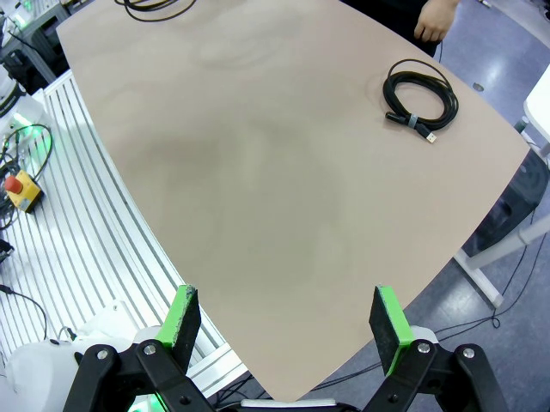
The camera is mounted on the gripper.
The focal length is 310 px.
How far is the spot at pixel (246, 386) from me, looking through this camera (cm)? Around 107.6 cm.
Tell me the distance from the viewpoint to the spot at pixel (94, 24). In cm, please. It's about 66.7 cm away.
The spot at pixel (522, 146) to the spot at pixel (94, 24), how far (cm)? ~108.8 cm
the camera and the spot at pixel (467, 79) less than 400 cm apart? Yes.
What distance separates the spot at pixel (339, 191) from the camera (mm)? I'd say 423 mm.
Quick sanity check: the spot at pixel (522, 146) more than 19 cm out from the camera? Yes.
